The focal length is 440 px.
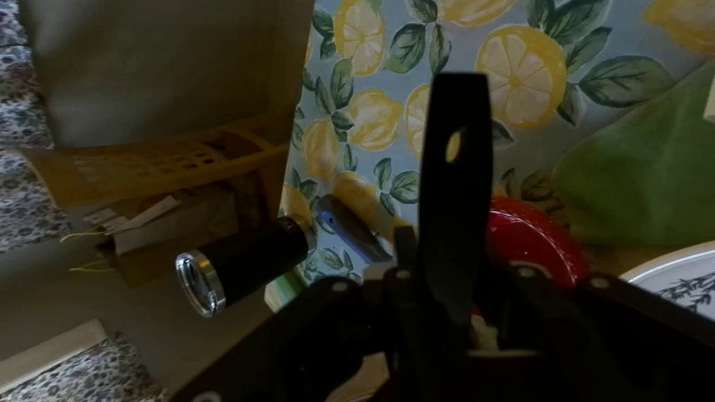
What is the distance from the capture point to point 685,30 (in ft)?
0.871

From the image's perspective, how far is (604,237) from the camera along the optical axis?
341mm

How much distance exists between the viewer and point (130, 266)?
4.604 ft

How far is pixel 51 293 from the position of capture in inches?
68.02

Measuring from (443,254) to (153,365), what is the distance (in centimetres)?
173.1

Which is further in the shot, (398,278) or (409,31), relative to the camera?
(409,31)

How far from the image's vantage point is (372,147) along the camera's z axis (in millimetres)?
506

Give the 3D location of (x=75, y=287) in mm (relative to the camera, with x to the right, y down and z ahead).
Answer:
(-1122, 346, 1763)

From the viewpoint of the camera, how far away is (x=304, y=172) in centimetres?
61.8

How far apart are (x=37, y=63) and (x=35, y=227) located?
2.014 ft

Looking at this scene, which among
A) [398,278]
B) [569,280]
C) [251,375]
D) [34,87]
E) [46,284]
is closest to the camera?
[251,375]

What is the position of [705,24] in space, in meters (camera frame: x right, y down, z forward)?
(0.207, -0.105, 0.257)

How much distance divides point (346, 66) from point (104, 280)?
173.3 centimetres

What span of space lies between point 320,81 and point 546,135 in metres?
0.284

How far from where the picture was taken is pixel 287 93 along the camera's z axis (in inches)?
79.20

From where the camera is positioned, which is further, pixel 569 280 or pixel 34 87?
pixel 34 87

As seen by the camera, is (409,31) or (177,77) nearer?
(409,31)

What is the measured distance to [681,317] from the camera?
104 mm

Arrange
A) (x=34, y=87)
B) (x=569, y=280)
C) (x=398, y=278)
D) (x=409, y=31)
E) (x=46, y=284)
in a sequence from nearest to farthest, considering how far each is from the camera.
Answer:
(x=398, y=278)
(x=569, y=280)
(x=409, y=31)
(x=34, y=87)
(x=46, y=284)

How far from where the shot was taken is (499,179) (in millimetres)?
399

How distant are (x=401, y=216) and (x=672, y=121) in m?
0.278

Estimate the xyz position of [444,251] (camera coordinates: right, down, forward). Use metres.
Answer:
(0.027, 0.016, 0.136)

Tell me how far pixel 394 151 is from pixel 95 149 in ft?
4.196
